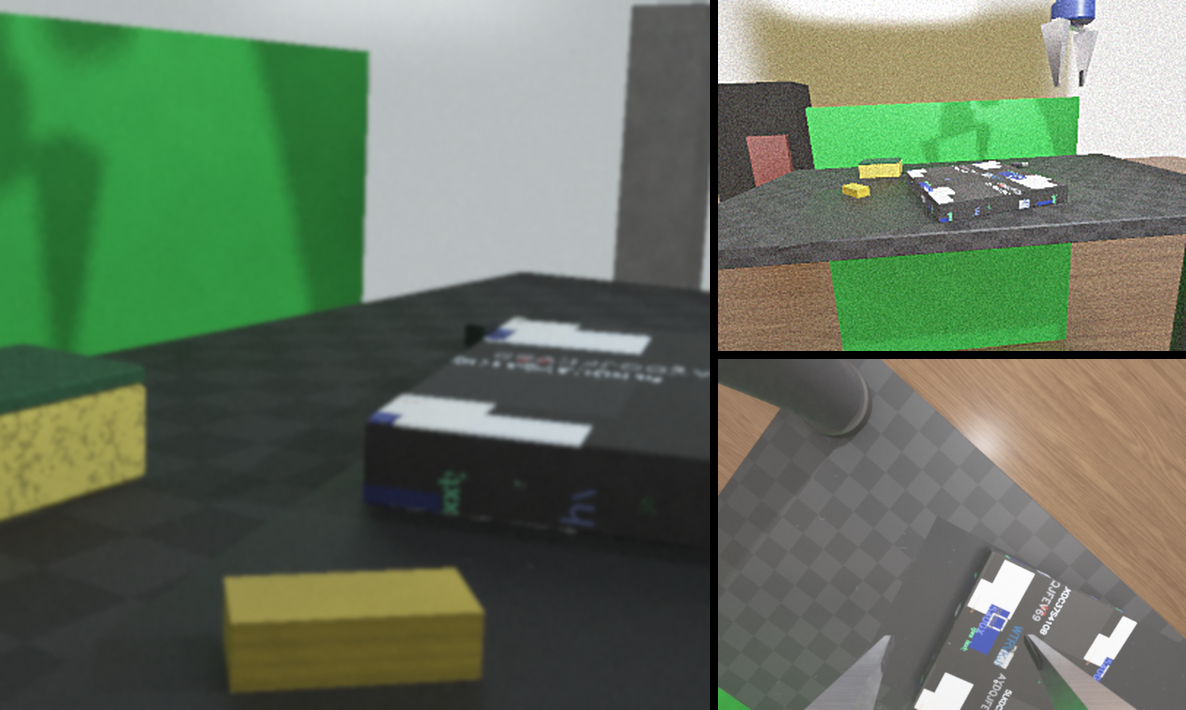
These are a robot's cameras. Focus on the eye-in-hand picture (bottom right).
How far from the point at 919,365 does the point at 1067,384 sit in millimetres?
662

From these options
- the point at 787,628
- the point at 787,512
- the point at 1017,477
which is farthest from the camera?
the point at 1017,477

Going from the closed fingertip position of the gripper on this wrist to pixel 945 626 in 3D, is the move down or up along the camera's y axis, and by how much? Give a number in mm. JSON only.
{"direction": "down", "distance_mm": 63}

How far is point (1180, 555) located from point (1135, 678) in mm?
1220

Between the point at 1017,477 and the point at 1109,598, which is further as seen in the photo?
the point at 1017,477

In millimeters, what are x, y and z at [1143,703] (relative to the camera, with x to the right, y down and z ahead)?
(296, 260, 390)

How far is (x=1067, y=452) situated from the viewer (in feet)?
3.83

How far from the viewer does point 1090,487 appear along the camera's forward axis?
1.19 m

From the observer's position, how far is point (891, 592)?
36.0 centimetres

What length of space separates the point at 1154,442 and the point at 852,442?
1382 mm

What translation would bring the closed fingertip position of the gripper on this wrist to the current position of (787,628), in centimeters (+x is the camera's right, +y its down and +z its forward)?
(-24.5, 6.6, 19.6)

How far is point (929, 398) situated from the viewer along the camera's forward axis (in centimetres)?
113.0

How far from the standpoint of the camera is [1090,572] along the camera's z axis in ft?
1.17

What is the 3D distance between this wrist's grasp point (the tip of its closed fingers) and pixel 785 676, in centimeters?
36.0

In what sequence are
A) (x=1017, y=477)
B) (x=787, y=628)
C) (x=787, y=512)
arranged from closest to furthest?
(x=787, y=512) < (x=787, y=628) < (x=1017, y=477)

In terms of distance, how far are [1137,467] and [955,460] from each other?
1.23m

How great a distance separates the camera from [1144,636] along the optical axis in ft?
1.22

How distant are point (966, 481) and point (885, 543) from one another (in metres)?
0.14

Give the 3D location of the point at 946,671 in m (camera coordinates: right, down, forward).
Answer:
(-0.008, 0.190, 0.348)

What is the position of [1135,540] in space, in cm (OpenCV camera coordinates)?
(89.9, 3.0, 123.5)

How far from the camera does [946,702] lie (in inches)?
14.02

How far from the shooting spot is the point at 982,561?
34.8 cm

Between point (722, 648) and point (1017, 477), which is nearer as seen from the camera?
point (722, 648)

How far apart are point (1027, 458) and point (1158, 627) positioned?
0.94 metres

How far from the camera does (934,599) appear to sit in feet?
1.19

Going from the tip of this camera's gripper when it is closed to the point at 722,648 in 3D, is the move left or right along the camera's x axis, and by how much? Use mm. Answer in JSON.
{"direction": "left", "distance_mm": 345}
